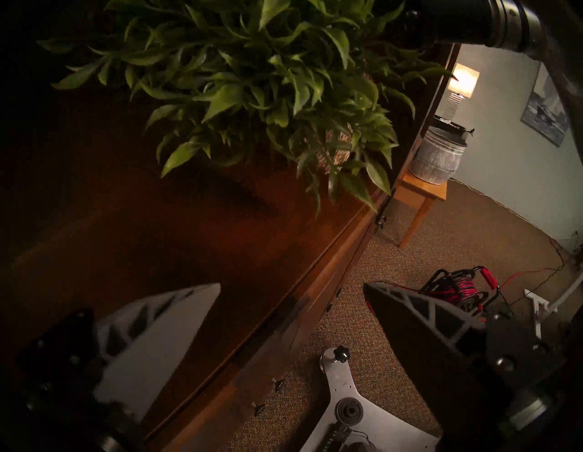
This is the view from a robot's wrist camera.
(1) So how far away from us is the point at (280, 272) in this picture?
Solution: about 26.0 cm
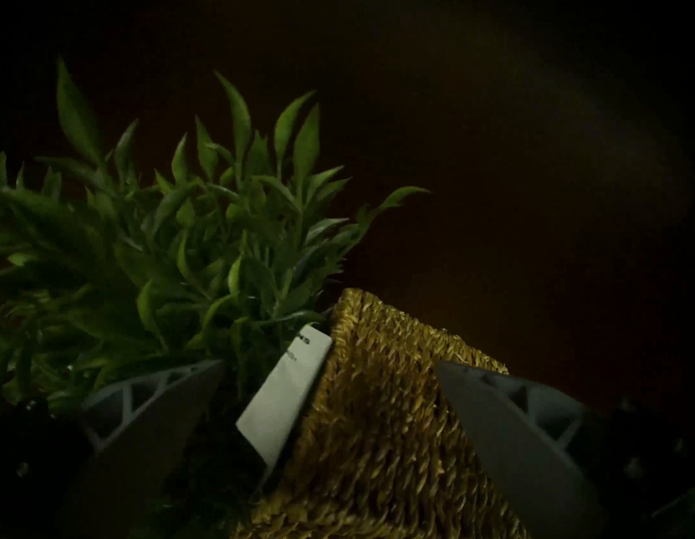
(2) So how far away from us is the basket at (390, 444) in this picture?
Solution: about 11.6 cm
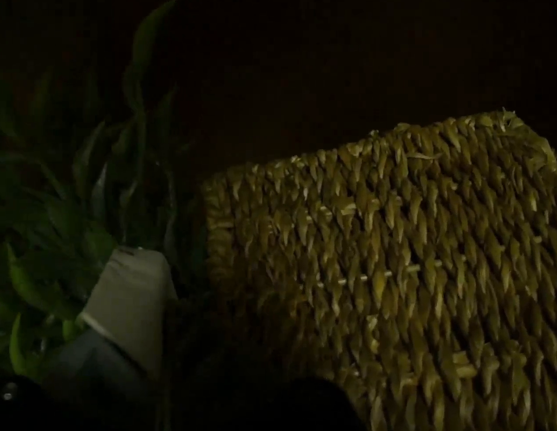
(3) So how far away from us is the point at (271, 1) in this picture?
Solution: about 26.5 cm
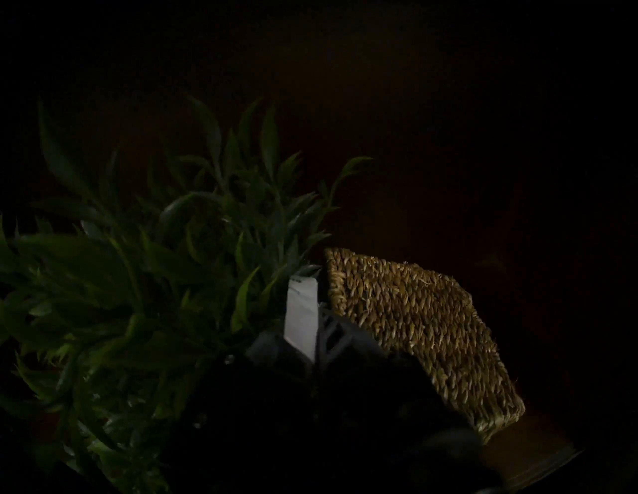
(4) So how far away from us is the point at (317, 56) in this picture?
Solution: about 19.3 cm
